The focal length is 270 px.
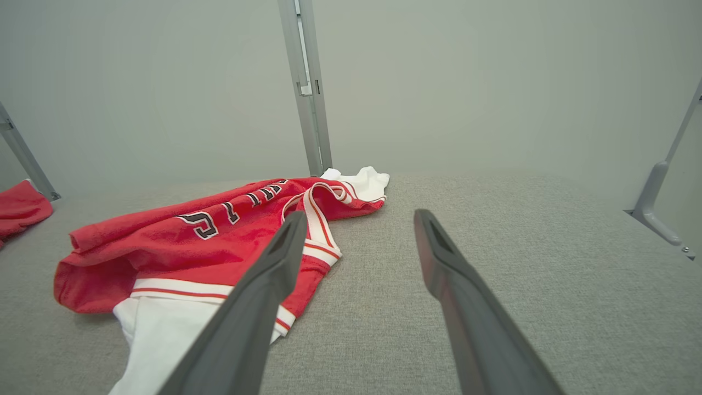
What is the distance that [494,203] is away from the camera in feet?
1.195

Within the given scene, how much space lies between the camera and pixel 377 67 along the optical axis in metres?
0.680

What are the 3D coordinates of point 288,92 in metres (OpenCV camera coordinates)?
(-0.163, -0.281, 0.715)

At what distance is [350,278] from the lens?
26.4 centimetres

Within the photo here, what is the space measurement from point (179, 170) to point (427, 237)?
3.147ft

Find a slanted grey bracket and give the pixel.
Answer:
[657,186]

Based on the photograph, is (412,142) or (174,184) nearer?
(412,142)

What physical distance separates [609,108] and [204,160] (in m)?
1.142

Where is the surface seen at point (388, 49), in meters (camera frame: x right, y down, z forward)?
(0.095, -0.367, 0.657)

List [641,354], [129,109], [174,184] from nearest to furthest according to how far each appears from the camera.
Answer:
[641,354], [129,109], [174,184]

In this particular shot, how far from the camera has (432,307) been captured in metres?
0.231

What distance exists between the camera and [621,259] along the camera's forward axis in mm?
264

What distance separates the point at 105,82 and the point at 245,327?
101.1 cm

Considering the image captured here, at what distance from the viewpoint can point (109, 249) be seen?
23.4 centimetres

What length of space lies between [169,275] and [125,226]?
0.064 m

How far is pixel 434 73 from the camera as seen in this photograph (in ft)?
2.212

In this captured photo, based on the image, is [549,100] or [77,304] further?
[549,100]

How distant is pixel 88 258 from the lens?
0.230m
